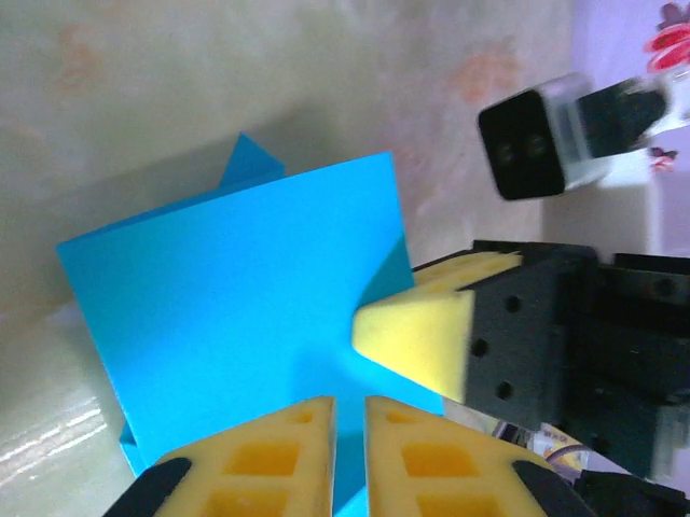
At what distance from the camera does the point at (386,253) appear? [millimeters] approx. 145 mm
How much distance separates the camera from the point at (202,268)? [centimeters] approx. 11 cm
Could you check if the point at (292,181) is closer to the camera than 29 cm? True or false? true
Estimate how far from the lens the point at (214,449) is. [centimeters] approx. 7 cm
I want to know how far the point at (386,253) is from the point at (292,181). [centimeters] approx. 4 cm
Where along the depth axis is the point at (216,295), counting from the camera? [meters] approx. 0.11 m
